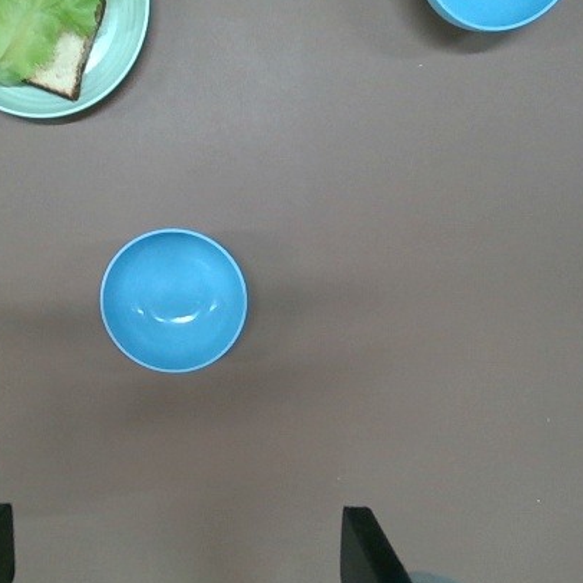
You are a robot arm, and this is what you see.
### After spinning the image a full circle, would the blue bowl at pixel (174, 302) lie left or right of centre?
Left.

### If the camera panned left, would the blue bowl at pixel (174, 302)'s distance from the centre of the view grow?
No.

